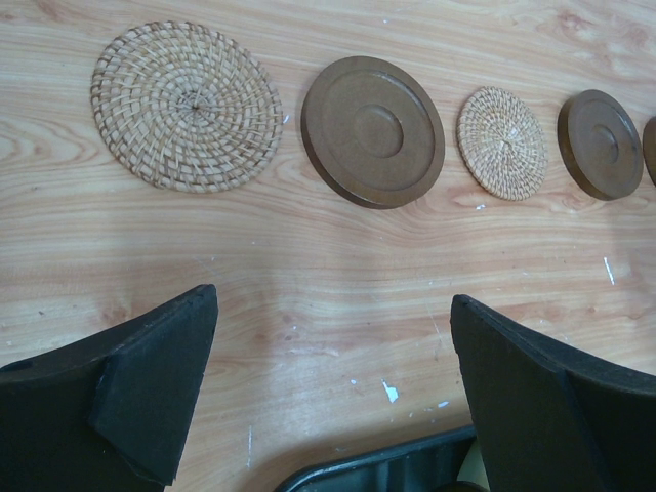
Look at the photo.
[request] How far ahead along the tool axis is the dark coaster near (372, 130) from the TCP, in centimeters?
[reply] 16.3
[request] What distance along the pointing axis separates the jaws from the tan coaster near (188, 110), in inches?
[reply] 5.1
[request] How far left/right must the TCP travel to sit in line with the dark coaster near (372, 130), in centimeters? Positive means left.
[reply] -2.4
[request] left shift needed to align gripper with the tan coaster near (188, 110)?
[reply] yes
